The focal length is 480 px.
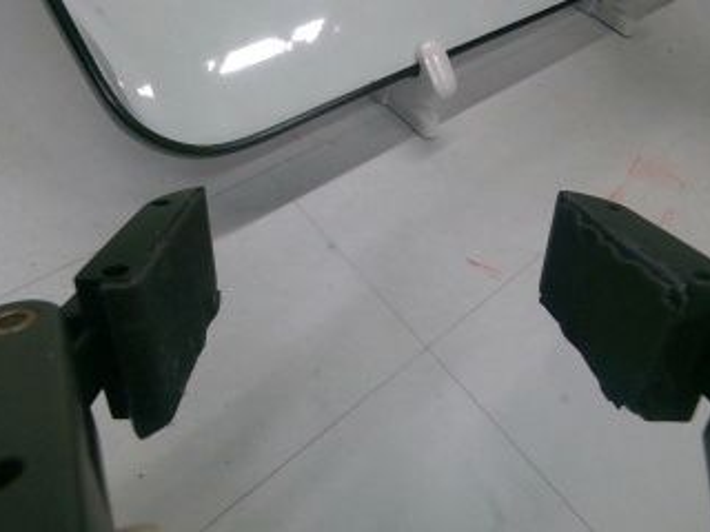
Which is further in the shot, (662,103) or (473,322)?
(662,103)

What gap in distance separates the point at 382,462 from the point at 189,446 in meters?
0.054

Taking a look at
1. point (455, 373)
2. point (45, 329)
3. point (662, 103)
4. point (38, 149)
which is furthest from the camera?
point (662, 103)

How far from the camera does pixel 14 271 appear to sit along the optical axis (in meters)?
0.151

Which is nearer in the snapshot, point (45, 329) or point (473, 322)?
point (45, 329)

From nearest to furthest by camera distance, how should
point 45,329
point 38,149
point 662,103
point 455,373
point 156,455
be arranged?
point 45,329 → point 156,455 → point 455,373 → point 38,149 → point 662,103

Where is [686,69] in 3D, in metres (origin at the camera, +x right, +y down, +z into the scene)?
(0.193, -0.114, 0.279)

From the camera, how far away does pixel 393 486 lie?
0.134 m

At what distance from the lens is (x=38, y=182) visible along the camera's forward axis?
0.559ft

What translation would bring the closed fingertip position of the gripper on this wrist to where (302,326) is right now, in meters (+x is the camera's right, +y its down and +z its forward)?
(-0.021, 0.024, 0.049)

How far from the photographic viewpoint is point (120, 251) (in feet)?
0.265

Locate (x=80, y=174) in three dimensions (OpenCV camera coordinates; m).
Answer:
(-0.101, -0.034, 0.176)

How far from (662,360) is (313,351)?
0.324ft

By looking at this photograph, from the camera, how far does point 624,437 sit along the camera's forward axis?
0.502 ft

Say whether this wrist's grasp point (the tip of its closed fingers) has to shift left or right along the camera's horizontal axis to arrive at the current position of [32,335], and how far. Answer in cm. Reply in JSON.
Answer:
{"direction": "left", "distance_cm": 5.0}

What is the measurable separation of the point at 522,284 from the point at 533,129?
0.295 feet

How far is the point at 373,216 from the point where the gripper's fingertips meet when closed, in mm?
79

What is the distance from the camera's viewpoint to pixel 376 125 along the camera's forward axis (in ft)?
0.700

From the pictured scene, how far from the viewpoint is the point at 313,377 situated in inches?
5.82

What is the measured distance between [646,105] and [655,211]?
78 millimetres

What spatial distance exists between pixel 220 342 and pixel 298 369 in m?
0.026

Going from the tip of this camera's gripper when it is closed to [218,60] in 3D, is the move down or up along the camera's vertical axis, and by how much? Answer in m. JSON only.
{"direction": "up", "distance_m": 0.059}

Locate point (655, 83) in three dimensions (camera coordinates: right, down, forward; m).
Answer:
(0.167, -0.102, 0.267)

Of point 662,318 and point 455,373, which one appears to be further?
point 455,373

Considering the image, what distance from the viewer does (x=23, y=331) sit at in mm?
69

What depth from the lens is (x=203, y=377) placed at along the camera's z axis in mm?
143

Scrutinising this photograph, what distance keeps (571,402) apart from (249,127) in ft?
0.450
